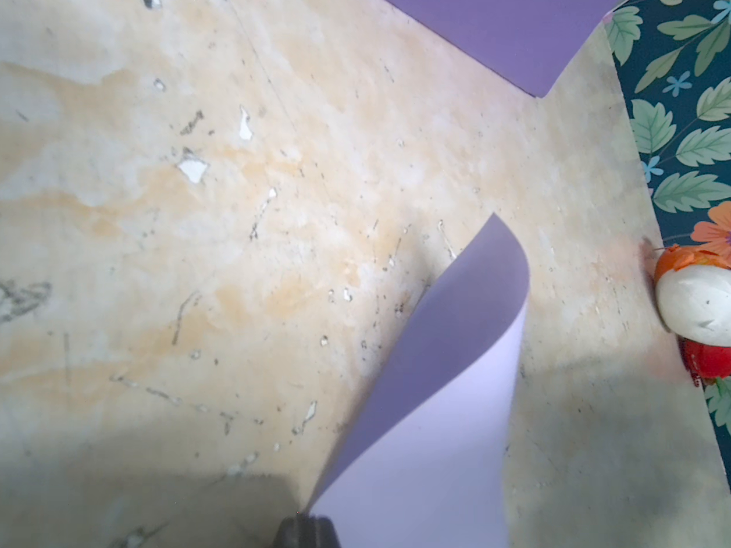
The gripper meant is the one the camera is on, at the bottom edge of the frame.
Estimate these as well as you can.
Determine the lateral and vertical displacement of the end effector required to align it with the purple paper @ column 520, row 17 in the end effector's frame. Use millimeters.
right 125 millimeters, up 132 millimeters
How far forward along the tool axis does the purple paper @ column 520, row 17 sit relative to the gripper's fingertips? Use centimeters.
21.5 centimeters
